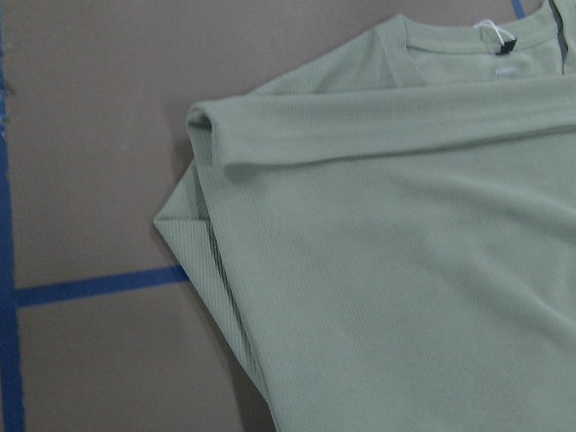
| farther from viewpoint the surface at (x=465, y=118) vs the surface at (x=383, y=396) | the surface at (x=465, y=118) |
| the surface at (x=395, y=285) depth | 29 centimetres |
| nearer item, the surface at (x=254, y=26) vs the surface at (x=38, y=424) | the surface at (x=38, y=424) |
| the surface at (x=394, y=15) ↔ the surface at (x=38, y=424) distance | 35 centimetres |
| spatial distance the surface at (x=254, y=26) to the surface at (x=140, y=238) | 17 centimetres |
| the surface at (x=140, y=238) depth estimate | 26 centimetres |
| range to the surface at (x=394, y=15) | 35 centimetres |
